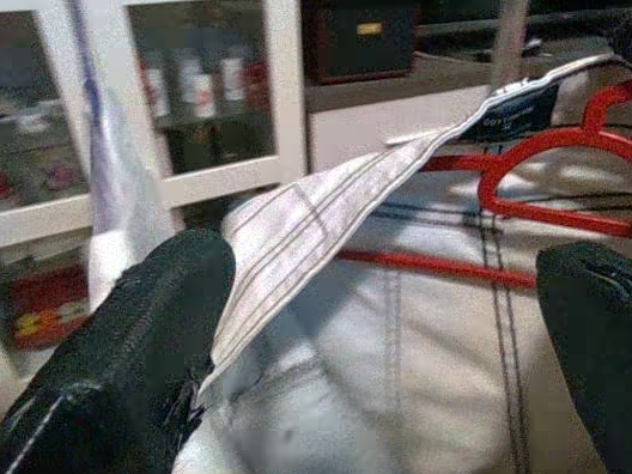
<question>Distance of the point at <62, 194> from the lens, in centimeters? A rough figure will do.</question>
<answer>90cm</answer>
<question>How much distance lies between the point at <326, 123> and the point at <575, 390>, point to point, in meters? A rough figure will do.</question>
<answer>0.93m</answer>
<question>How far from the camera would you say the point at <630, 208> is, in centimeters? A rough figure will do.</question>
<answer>18cm</answer>
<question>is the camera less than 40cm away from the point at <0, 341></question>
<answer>no</answer>
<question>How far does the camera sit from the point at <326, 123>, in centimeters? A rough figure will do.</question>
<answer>98cm</answer>
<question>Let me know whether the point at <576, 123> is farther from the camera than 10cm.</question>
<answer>yes</answer>
